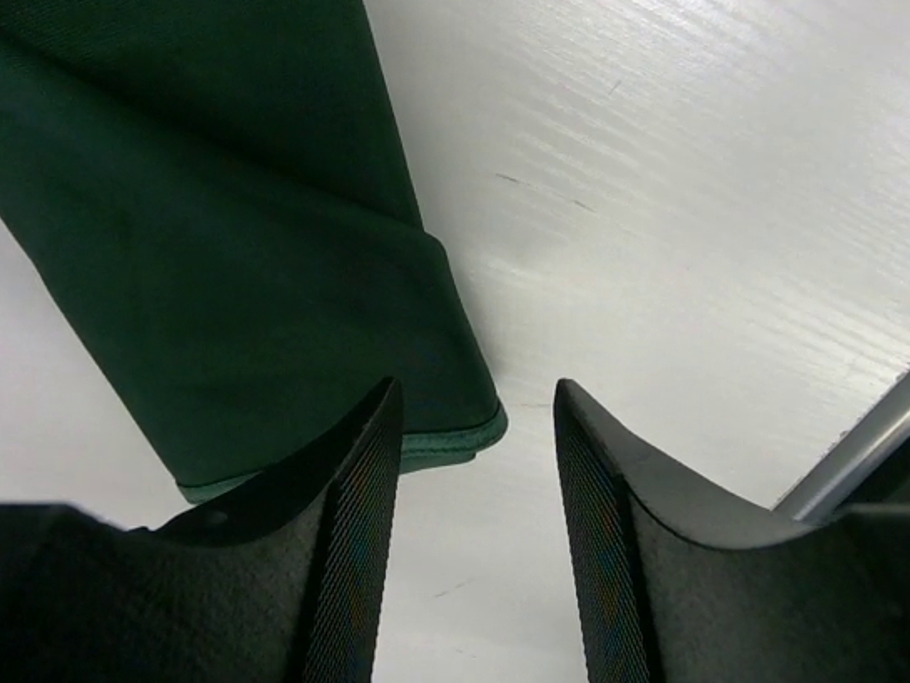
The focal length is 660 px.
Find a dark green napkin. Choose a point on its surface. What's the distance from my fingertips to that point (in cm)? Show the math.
Where the fingertips would meet: pixel (476, 396), depth ~ 14.9 cm
Dark green napkin: pixel (176, 127), depth ~ 13.3 cm
Ahead = object depth - fingertip depth = 13.3 - 14.9 = -1.6 cm
Right of the fingertips ~ -6.1 cm
Down from the fingertips ~ -5.7 cm
Distance = sqrt(ahead**2 + right**2 + down**2) = sqrt((-1.6)**2 + (-6.1)**2 + (-5.7)**2) = 8.5 cm
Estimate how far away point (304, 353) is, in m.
0.16
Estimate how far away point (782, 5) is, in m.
0.14
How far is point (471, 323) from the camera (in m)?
0.19
